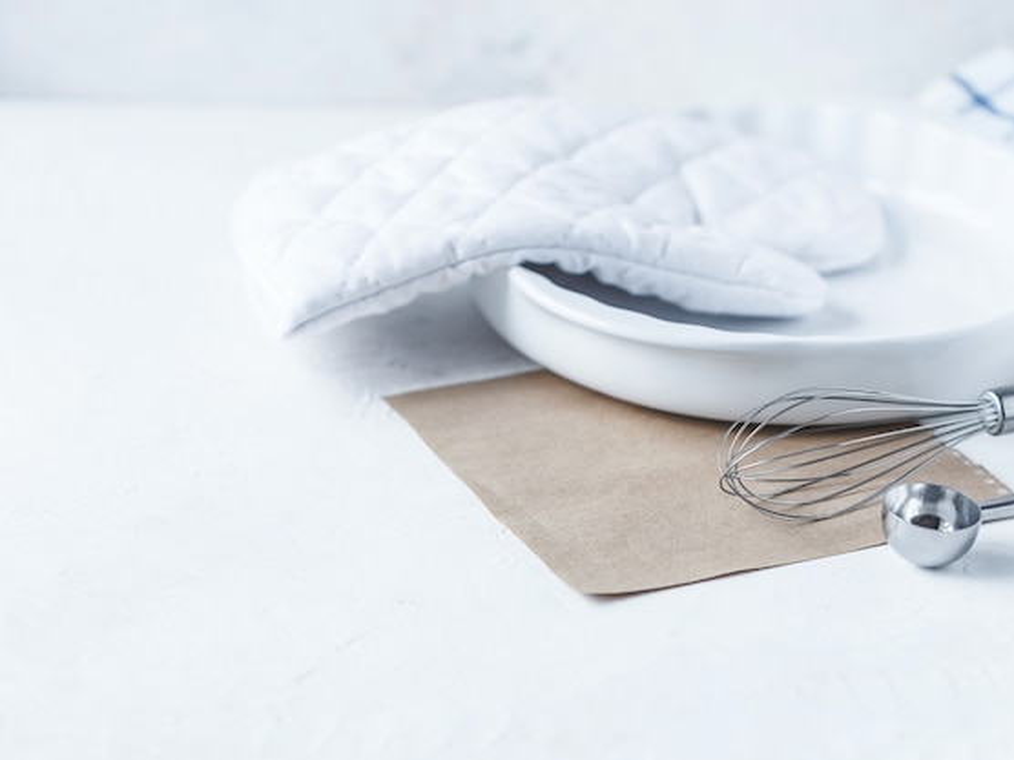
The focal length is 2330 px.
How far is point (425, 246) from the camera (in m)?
0.882
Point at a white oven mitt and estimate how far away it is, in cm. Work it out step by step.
Pixel: (551, 214)
Opposite edges: (234, 219), (874, 208)
Size in the image = sqrt((874 - 234)^2 + (219 - 208)^2) = 640 px
Physical size: about 25.4 cm
Distance = focal length * physical size / size in the image = 2330 * 25.4 / 640 = 92.5 cm
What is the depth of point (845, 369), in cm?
84.5
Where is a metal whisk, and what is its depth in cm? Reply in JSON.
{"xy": [905, 438], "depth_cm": 86.2}
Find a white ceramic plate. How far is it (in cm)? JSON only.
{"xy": [876, 319], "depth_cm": 93.9}
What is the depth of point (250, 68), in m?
1.304
